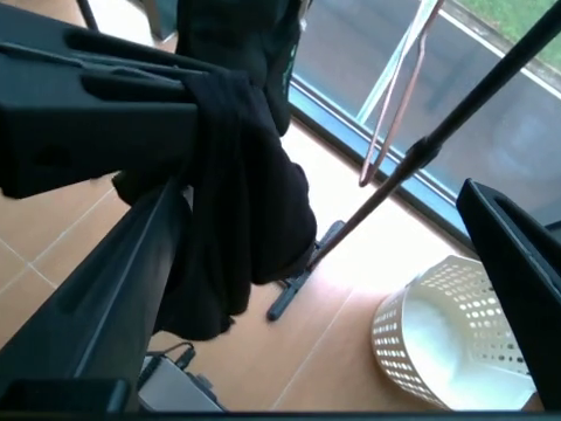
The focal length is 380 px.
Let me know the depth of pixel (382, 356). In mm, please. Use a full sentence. Pixel (382, 356) is at a depth of 1078 mm.
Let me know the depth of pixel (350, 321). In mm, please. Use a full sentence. Pixel (350, 321) is at a depth of 1219 mm.
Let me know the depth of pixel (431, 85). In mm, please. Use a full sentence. Pixel (431, 85) is at a depth of 1071 mm.
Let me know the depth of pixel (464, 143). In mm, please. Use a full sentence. Pixel (464, 143) is at a depth of 1145 mm.
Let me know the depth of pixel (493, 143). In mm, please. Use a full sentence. Pixel (493, 143) is at a depth of 1076 mm.
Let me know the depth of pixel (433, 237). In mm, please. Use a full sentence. Pixel (433, 237) is at a depth of 1389 mm.
